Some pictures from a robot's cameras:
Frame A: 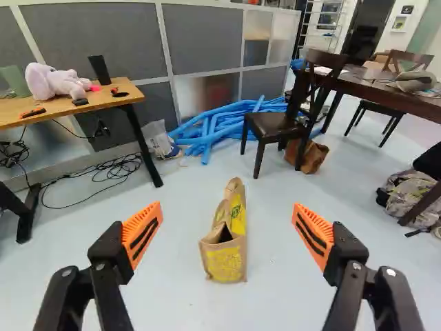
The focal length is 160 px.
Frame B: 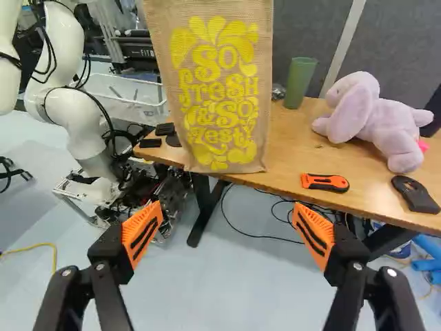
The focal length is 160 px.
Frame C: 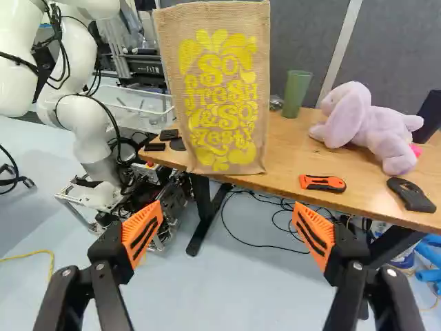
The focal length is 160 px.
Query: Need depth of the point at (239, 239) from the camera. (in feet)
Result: 3.5ft.
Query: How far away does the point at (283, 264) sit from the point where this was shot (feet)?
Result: 3.0ft.
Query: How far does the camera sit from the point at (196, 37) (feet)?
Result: 1.0ft.
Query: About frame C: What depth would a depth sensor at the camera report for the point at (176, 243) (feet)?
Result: 3.4ft.
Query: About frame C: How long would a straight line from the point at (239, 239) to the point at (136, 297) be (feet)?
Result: 2.0ft.
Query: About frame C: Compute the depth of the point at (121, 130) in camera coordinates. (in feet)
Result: 2.9ft.
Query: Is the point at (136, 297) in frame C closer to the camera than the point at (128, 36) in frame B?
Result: Yes.
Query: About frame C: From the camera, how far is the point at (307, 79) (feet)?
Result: 2.0ft.
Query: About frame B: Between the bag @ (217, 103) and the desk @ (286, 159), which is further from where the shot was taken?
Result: The desk.
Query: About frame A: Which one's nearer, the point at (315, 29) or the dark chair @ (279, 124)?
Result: The dark chair @ (279, 124).
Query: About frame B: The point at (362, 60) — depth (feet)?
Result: 2.4ft.
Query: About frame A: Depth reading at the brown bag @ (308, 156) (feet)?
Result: 4.8ft.
